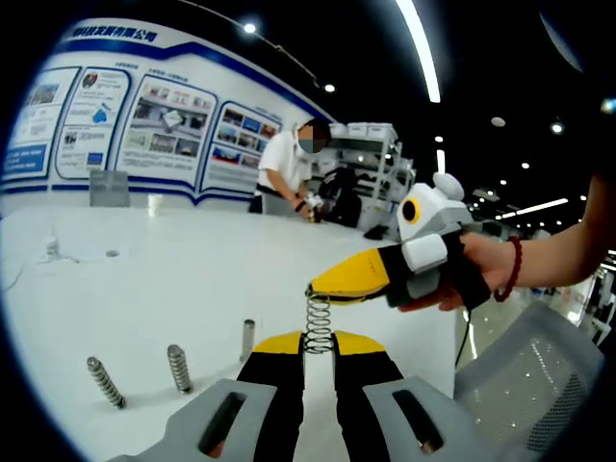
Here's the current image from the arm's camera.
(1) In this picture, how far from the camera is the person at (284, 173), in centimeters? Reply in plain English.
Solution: The camera is separated from the person at (284, 173) by 145.6 centimeters.
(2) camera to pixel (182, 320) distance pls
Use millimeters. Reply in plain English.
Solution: From where the picture was taken, pixel (182, 320) is about 214 millimeters away.
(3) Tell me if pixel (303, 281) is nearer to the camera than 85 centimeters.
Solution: yes
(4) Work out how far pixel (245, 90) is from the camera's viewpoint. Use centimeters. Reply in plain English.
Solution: Relative to the camera, pixel (245, 90) sits at a depth of 191.7 centimeters.
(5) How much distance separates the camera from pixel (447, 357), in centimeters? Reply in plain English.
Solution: Relative to the camera, pixel (447, 357) sits at a depth of 23.9 centimeters.
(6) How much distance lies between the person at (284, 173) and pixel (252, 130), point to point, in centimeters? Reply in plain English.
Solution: The segment joining the person at (284, 173) and pixel (252, 130) has a length of 129.7 centimeters.
